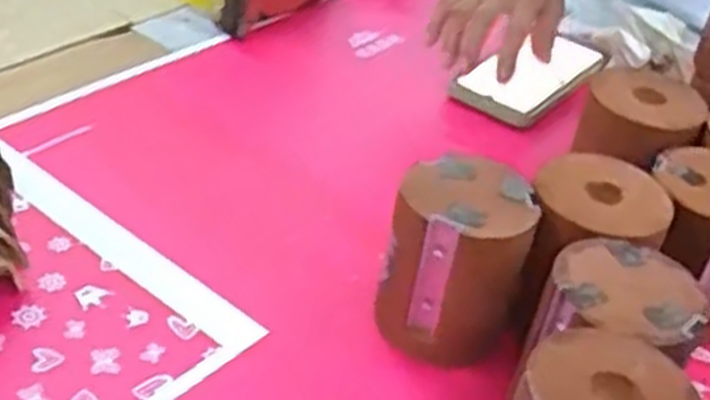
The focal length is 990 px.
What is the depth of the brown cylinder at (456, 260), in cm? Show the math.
Endpoints: (484, 157), (418, 360)
Real size ≈ 12.5 cm
Size in pixels = √((484 - 418)² + (360 - 157)²) = 213 px
Distance from the camera = focal length · real size / size in pixels = 990 · 12.5 / 213 = 58.1 cm
